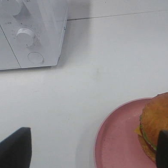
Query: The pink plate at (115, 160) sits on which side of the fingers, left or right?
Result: Right.
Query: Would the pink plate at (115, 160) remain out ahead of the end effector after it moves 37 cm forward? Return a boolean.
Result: False
